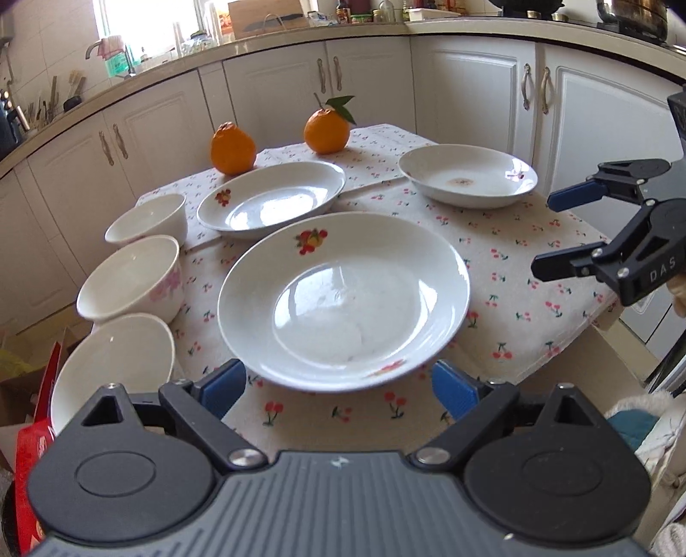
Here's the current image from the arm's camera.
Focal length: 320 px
Is pixel 349,162 more in the foreground than pixel 221,432? Answer yes or no.
No.
Is pixel 525,268 more in the foreground than pixel 328,193? Answer yes or no.
Yes.
Is pixel 555,444 more in the foreground than pixel 353,90? Answer yes or no.
Yes.
If I drew a straight line from pixel 353,90 to pixel 221,432, how long would it be?
131.8 cm.
Is the camera more than 4 cm away from pixel 516,419? Answer yes or no.
Yes.
distance pixel 525,268 and pixel 328,193
24.2 cm.
What's the length of the vector from pixel 555,444 to pixel 349,162?
49.9 cm.
